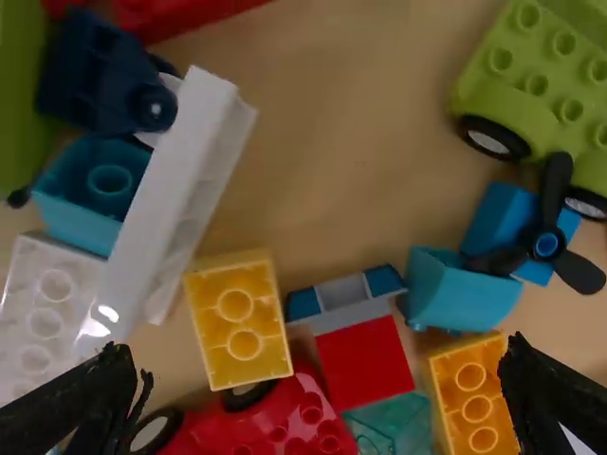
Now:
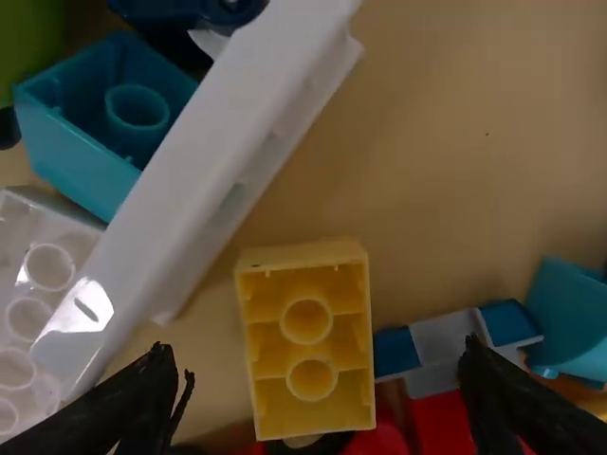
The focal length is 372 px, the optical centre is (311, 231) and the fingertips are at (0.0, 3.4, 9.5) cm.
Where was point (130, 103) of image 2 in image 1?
[105, 178]
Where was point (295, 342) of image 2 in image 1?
[229, 320]
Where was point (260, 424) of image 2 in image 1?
[212, 379]
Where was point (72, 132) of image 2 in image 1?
[72, 208]
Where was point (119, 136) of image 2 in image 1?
[102, 202]
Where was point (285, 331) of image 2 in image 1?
[221, 313]
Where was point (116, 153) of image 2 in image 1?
[103, 214]
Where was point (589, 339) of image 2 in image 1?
[429, 296]
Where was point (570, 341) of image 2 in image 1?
[423, 299]
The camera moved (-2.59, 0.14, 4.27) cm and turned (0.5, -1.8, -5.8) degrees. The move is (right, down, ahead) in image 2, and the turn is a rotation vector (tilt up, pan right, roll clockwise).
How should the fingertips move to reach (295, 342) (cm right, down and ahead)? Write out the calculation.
Match in image 1: (229, 320)
Lens distortion: small
Without the rotation = (229, 320) rotated by (-0.5, 1.8, 5.8) degrees = (232, 315)
Shift in x = 232 - 295 = -63 px
Pixels from centre = 232 - 311 = -79 px
Depth = (focal length * move right - pixels from centre * move ahead) / shift = (372 * (-2.59) - (-79) * 4.27) / (-63) = (-963.48 - (-337.33)) / (-63) = -626.15 / (-63) = 9.9 cm
Right of the camera = (x - centre x) * depth / focal length = (295 - 311) * 9.9 / 372 = -0.4 cm
Down from the camera = (y - centre y) * depth / focal length = (342 - 231) * 9.9 / 372 = 3.0 cm
Offset = (right, down, depth) - fingertips = (-0.4, 3.0, 9.9) - (0.0, 3.4, 9.5) = (-0.4, -0.4, 0.4) cm
If I closed now, would that point be between the fingertips? maybe
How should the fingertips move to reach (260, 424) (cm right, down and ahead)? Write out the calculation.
Match in image 1: (212, 379)
Lens distortion: small
Without the rotation = (212, 379) rotated by (-0.5, 1.8, 5.8) degrees = (210, 371)
Shift in y = 371 - 424 = -53 px
Pixels from centre = 371 - 231 = 140 px
Depth = (focal length * move down - pixels from centre * move ahead) / shift = (372 * 0.14 - 140 * 4.27) / (-53) = (52.08 - 597.8) / (-53) = -545.72 / (-53) = 10.3 cm
Right of the camera = (x - centre x) * depth / focal length = (260 - 311) * 10.3 / 372 = -1.4 cm
Down from the camera = (y - centre y) * depth / focal length = (424 - 231) * 10.3 / 372 = 5.3 cm
Offset = (right, down, depth) - fingertips = (-1.4, 5.3, 10.3) - (0.0, 3.4, 9.5) = (-1.4, 1.9, 0.8) cm
If I closed now, would that point be between the fingertips? no
